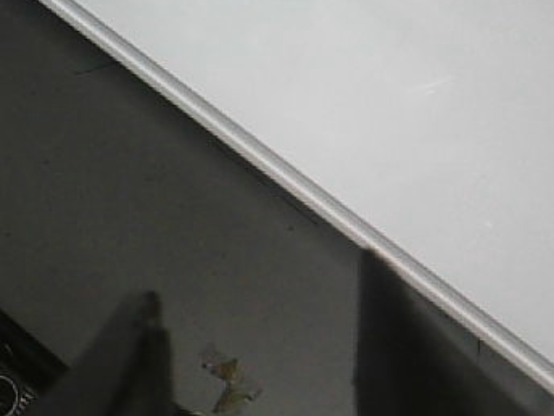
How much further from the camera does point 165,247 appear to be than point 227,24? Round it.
0.74 metres
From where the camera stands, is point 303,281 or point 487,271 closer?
point 487,271
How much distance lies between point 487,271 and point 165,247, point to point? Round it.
0.79 metres
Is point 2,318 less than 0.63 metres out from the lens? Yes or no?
no
